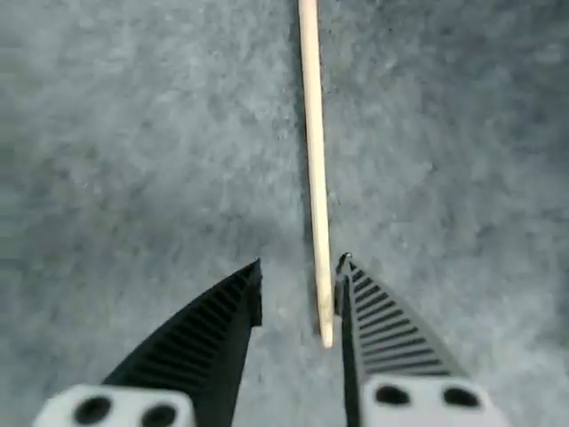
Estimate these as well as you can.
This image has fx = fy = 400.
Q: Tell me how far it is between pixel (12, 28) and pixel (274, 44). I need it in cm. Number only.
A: 9.1
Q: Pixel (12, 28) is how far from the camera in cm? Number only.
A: 13.7
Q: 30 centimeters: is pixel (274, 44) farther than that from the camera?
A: No.
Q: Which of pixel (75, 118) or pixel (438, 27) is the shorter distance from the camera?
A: pixel (438, 27)
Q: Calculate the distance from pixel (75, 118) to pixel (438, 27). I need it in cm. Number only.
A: 12.5
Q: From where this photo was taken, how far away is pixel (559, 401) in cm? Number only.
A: 15.9
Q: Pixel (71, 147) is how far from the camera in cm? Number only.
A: 14.8
